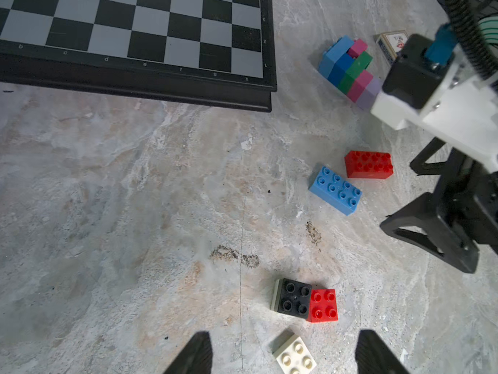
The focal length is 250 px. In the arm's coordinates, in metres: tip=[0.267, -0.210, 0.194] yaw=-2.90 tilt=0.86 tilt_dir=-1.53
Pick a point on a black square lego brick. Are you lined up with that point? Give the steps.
Black square lego brick: pixel (291, 293)
Going straight down, the gripper lands at: (243, 316)
Gap right in the picture ≈ 0.044 m
Gap up in the picture ≈ 0.021 m
Picture right, in the arm's axes = (cos(yaw), sin(yaw)) = (cos(-2.90), sin(-2.90)) = (-0.971, -0.239)
Picture up, in the arm's axes = (-sin(yaw), cos(yaw)) = (0.239, -0.971)
Move = gap right · picture right + gap up · picture up = 0.044 · (-0.971, -0.239) + 0.021 · (0.239, -0.971) = (-0.038, -0.031) m
Target = tip + move = (0.267, -0.210) + (-0.038, -0.031) = (0.229, -0.241) m
Length of the move = √((-0.038)² + (-0.031)²) = 0.049 m
Lined up (within 0.02 m)? 0.049 ≥ 0.02, so no
